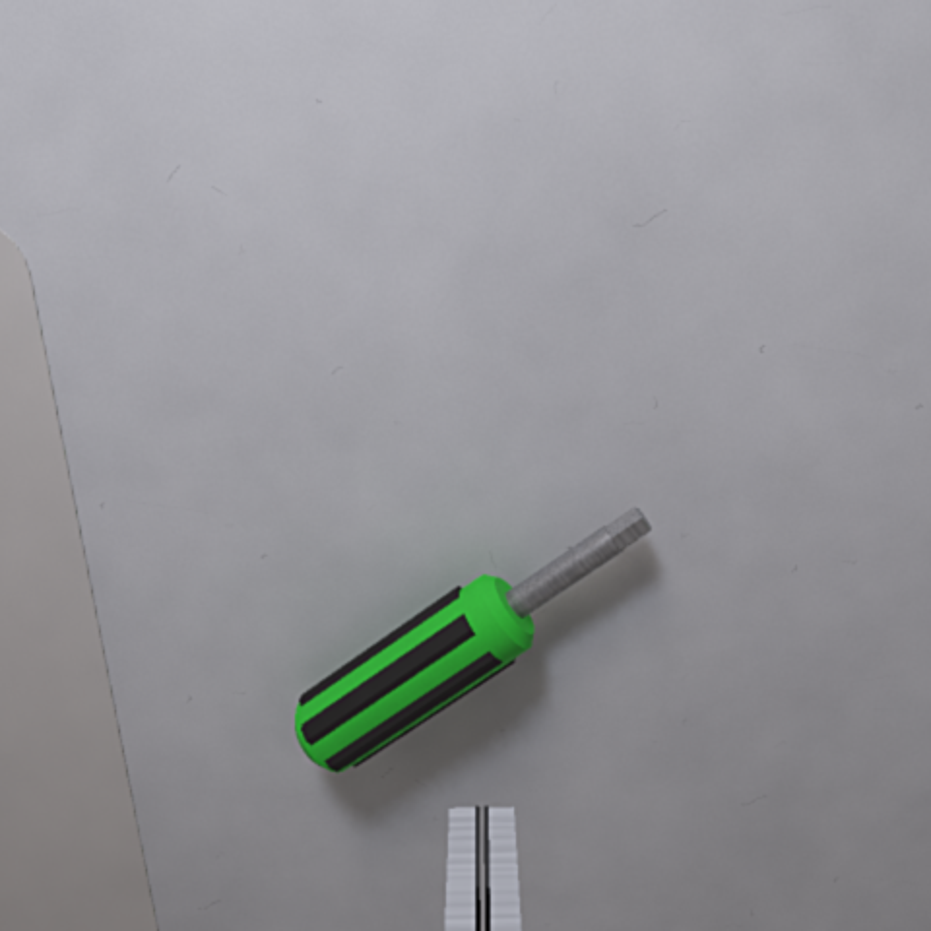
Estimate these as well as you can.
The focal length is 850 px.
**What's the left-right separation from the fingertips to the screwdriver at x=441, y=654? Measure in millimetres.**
11 millimetres left to line up with the screwdriver at x=441, y=654.

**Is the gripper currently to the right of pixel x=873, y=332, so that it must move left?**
no

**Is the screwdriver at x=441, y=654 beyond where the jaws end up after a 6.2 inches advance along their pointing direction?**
no

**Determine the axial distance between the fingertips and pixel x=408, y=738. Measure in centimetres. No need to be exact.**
Roughly 13 centimetres.

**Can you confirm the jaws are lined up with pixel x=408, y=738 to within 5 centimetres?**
no

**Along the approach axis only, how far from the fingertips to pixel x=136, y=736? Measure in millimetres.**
About 129 millimetres along the axis.

